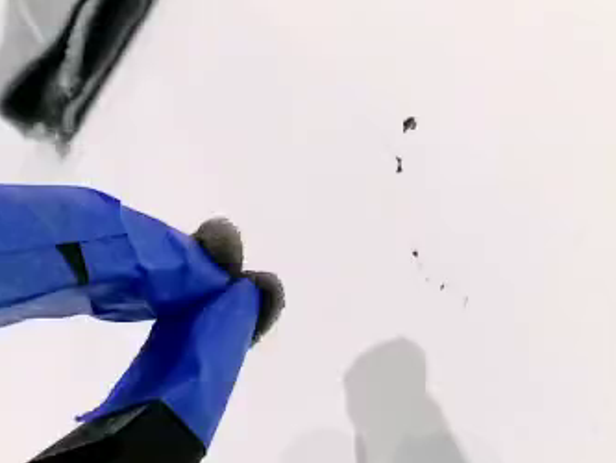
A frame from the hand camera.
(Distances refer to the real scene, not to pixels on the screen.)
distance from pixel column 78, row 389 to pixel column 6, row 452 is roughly 1.8 inches
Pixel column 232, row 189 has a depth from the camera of 8.2 inches.
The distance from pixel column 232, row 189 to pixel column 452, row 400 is 3.5 inches.
